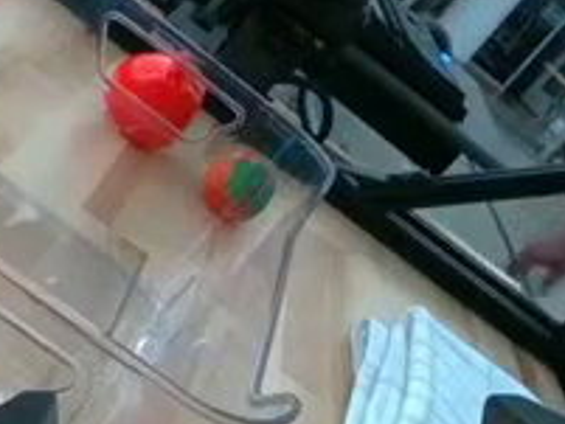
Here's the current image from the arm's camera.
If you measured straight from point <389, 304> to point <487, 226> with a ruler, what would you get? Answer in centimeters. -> 18.0cm
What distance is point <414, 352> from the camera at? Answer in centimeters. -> 53.2cm
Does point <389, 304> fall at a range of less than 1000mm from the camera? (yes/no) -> Yes
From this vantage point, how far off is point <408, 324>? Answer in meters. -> 0.566m
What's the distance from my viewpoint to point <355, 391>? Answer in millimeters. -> 490mm
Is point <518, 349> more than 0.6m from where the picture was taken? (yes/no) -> Yes
